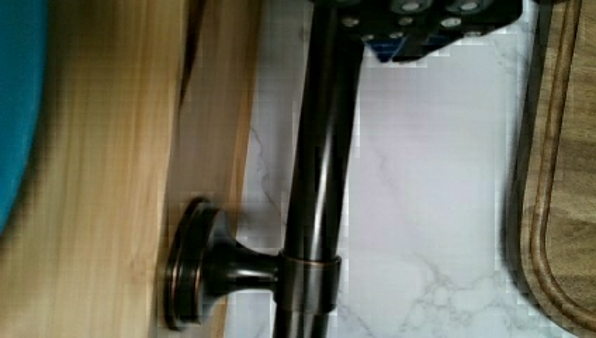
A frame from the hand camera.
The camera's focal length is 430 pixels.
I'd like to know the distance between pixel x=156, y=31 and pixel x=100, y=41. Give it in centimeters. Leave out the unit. 1.6
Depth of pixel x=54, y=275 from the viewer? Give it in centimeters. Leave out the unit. 12.5
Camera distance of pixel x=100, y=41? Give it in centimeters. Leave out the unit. 12.3
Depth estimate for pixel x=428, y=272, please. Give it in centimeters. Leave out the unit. 25.1
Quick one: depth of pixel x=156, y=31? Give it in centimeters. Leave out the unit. 12.3
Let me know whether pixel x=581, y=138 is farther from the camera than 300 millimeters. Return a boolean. False
